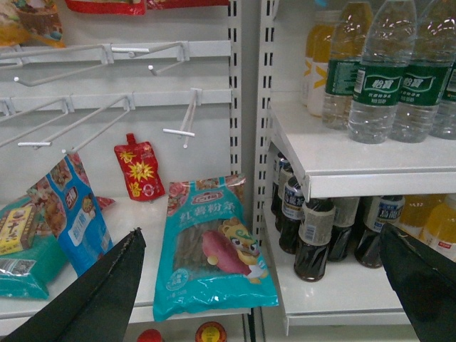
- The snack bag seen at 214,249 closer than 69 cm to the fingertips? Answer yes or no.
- yes
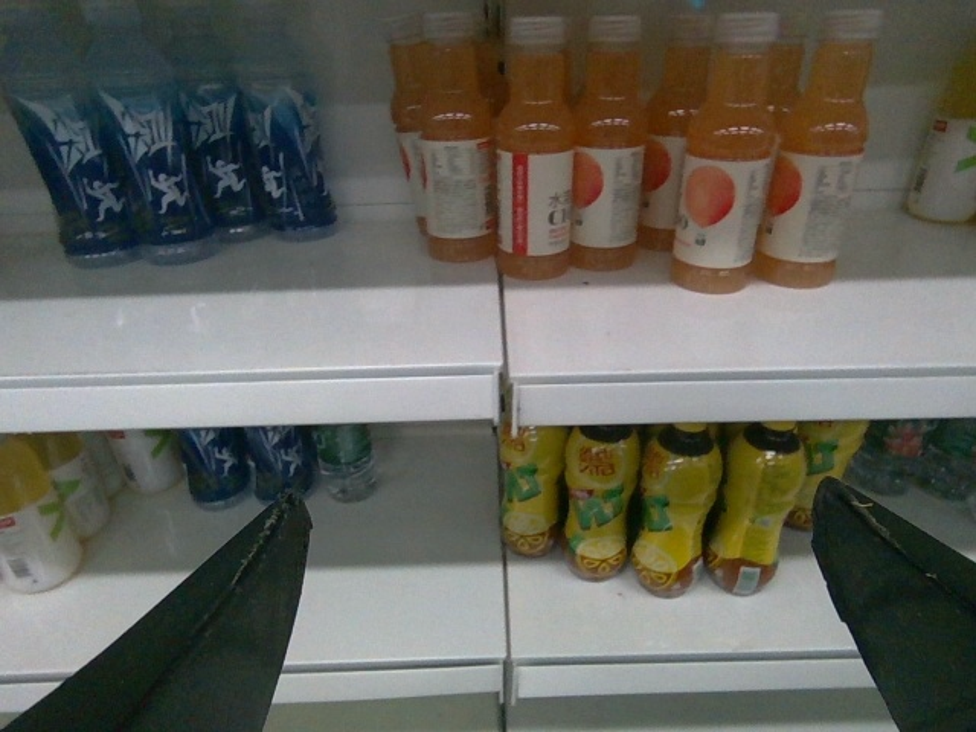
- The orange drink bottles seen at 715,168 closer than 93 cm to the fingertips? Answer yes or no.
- yes
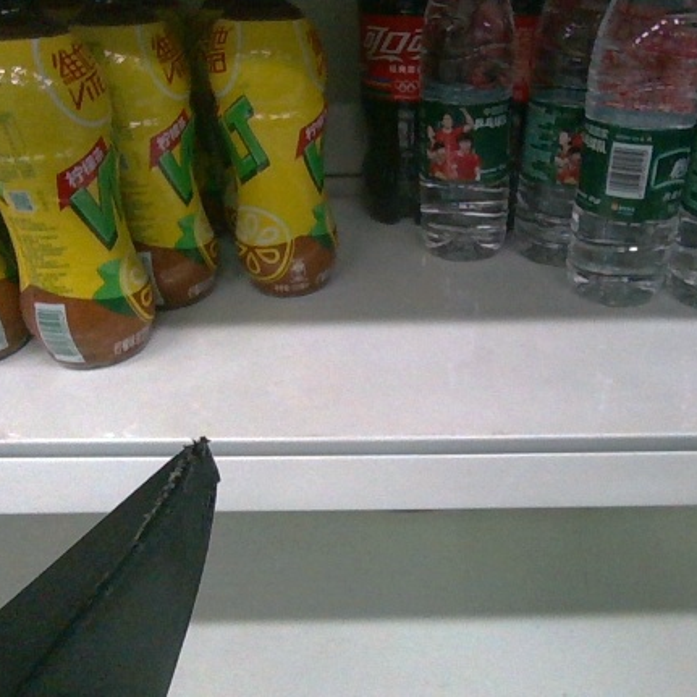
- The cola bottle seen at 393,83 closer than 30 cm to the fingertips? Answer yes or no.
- no
